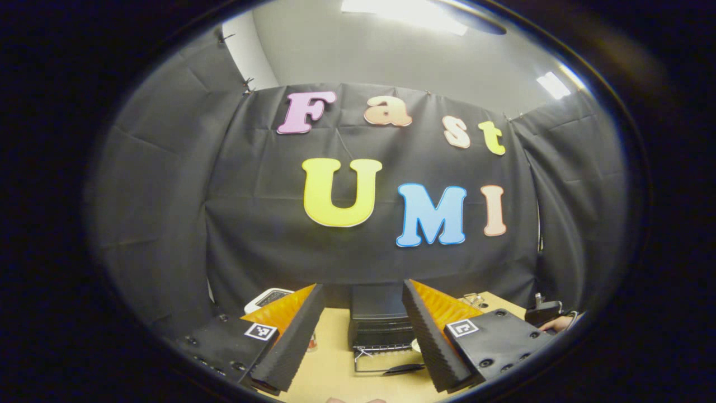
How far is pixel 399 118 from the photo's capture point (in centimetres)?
87.0

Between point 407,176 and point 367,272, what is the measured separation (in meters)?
0.542

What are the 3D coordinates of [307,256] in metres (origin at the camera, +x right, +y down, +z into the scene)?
(-0.227, 0.259, 0.741)

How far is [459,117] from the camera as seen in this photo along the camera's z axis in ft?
2.986

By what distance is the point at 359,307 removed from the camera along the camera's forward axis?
17.93 inches

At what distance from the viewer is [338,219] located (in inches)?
29.94

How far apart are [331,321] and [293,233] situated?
1.556 ft

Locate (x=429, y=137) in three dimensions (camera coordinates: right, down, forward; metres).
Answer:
(0.385, -0.416, 0.857)

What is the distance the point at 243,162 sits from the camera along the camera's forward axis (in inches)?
29.50

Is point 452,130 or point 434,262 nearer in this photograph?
point 434,262

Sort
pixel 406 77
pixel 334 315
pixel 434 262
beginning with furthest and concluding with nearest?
pixel 406 77, pixel 434 262, pixel 334 315

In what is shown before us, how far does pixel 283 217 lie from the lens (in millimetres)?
747

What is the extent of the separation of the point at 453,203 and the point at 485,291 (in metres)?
0.670

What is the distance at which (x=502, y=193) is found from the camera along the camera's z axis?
2.686 feet

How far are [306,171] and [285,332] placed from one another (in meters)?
0.791

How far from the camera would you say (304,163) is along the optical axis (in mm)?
788

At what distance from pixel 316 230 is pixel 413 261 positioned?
468 mm

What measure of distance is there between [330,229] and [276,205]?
27.9 centimetres

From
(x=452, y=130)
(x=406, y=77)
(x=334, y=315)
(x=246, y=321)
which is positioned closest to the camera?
(x=246, y=321)

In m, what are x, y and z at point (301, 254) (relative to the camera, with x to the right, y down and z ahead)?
(-0.256, 0.254, 0.739)

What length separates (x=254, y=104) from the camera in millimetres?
803

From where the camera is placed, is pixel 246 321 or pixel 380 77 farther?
pixel 380 77

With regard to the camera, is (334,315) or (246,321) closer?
(246,321)
